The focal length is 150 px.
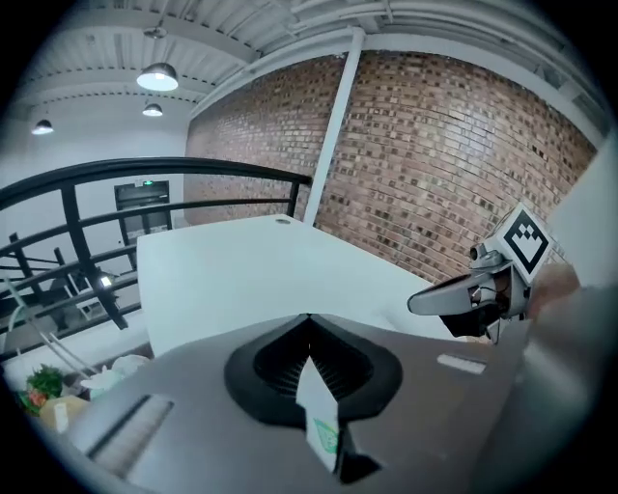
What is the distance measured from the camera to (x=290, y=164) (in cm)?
143.3

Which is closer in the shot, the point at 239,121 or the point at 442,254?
the point at 442,254

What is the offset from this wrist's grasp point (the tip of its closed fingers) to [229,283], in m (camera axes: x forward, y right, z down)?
(0.142, -0.159, 0.018)

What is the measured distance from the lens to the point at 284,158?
4.781ft

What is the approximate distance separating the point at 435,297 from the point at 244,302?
0.886 ft

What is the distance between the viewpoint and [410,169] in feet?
2.808

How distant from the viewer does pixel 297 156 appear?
4.462ft

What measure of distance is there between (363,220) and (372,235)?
14.6 cm

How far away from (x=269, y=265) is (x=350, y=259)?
0.837ft

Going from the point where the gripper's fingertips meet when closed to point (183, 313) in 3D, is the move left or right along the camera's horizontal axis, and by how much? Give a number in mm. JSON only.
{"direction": "left", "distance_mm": 196}

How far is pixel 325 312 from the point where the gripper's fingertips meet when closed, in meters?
0.158

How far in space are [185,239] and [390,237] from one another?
121.8 centimetres

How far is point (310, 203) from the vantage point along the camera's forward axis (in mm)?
1208

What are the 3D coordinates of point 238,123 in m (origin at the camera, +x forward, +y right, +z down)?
(1.773, -1.105, -1.918)

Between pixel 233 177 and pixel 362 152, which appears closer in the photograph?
pixel 362 152

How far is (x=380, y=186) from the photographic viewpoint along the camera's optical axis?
3.310ft

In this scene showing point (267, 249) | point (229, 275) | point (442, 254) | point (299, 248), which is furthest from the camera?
point (442, 254)

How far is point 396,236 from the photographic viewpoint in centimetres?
103.1

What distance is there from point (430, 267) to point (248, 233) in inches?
48.87

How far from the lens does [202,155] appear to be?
2.769 meters

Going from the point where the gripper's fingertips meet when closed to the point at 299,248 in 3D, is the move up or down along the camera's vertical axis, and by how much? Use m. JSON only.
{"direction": "up", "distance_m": 0.044}

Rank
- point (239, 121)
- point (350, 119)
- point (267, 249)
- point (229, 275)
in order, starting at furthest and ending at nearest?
1. point (239, 121)
2. point (350, 119)
3. point (267, 249)
4. point (229, 275)

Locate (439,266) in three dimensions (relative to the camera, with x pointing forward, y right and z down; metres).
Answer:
(0.885, 0.990, 0.163)

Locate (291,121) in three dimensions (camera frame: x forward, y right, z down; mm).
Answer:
(1292, -196, -1348)

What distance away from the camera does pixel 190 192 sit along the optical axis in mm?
3705

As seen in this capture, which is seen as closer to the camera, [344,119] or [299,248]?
[299,248]

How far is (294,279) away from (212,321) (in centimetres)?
17.9
